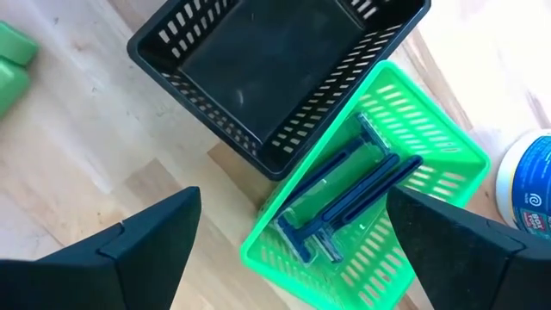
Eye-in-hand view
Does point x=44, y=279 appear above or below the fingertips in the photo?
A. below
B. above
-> A.
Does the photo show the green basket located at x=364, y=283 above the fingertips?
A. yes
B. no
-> B.
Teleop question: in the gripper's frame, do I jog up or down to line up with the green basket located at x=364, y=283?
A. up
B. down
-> B.
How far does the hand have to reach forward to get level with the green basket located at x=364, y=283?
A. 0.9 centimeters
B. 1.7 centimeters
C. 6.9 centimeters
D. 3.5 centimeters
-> C.
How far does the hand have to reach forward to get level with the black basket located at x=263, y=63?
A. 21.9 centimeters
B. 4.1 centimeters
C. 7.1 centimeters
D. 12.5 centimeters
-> D.
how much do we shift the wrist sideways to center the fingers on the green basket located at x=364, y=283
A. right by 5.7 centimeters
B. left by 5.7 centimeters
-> A.
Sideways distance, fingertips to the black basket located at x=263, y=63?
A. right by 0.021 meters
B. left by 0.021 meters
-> B.
